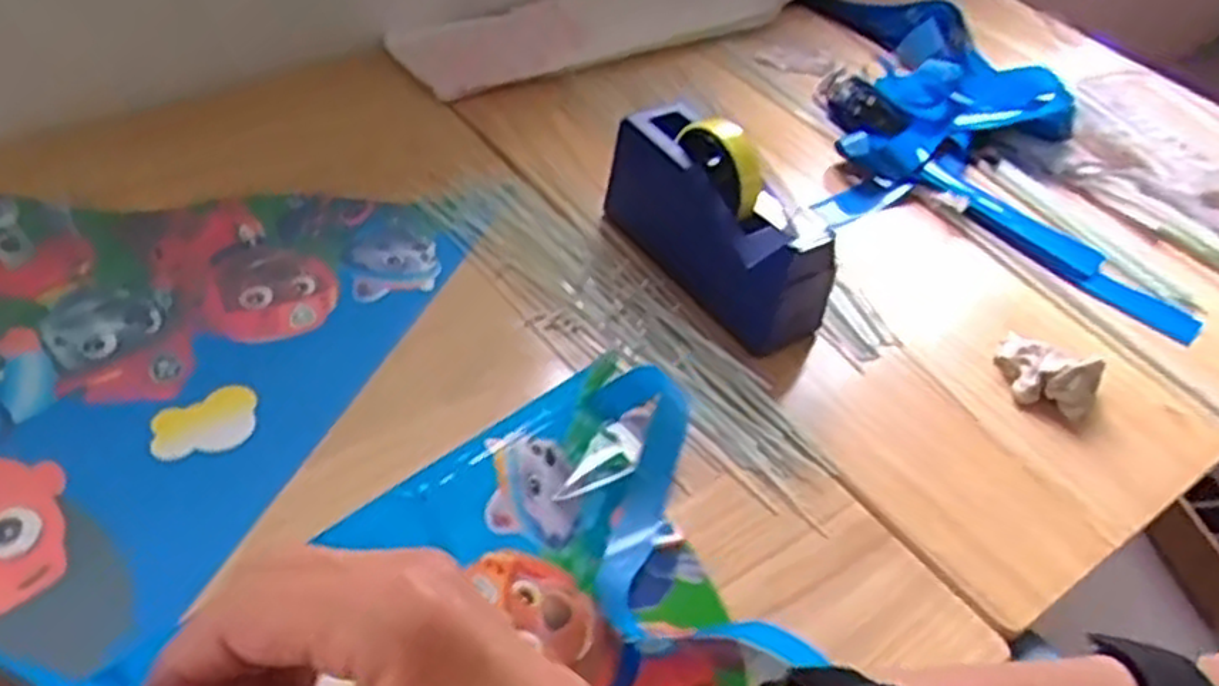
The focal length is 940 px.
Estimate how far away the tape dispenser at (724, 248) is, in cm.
72.6
